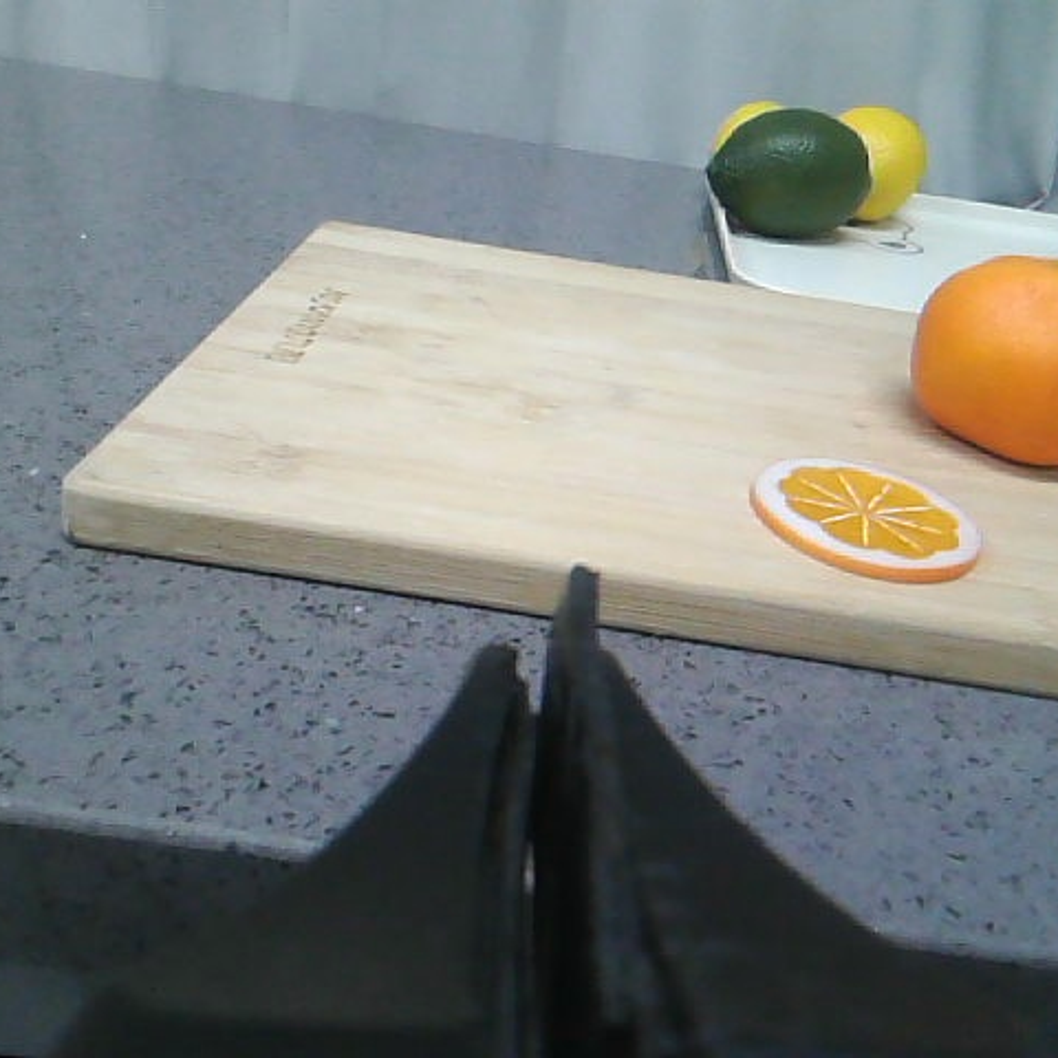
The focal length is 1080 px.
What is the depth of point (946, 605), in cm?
25.4
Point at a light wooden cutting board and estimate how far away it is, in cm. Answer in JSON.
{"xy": [510, 430], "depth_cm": 30.3}
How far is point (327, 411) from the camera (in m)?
0.298
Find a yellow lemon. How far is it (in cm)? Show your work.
Position in the image: (884, 155)
Edges: (878, 107), (896, 209)
Size in pixels = sqrt((896 - 878)**2 + (209 - 107)**2) = 104 px
Physical size ~ 5.9 cm
Distance from the camera = focal length * physical size / size in pixels = 1080 * 5.9 / 104 = 61.3 cm
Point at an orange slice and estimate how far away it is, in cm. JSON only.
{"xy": [867, 516], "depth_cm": 27.9}
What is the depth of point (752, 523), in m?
0.276
